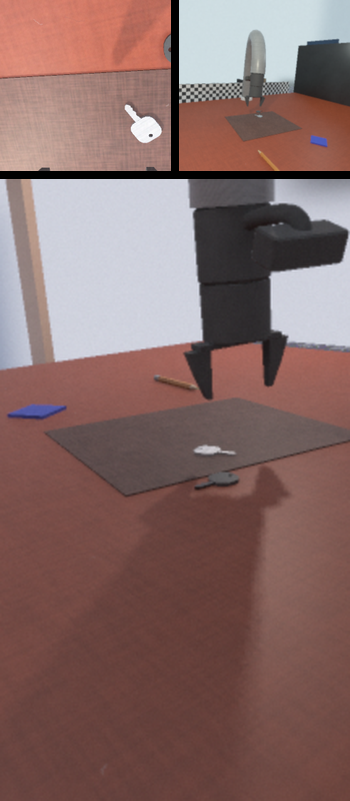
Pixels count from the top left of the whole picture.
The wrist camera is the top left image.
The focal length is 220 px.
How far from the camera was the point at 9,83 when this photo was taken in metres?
0.206

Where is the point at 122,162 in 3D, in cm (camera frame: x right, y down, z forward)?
(3.8, 7.8, 21.8)

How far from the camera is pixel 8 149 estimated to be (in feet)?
0.773

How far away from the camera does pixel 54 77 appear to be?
195mm

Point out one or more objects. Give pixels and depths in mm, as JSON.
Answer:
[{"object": "key", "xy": [143, 126], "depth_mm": 195}]

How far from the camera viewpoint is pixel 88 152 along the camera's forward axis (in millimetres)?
220

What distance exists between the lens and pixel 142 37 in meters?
0.170

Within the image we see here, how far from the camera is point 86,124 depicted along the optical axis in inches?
8.20

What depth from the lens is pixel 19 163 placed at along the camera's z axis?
0.241m

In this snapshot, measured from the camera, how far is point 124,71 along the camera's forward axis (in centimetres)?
18.3
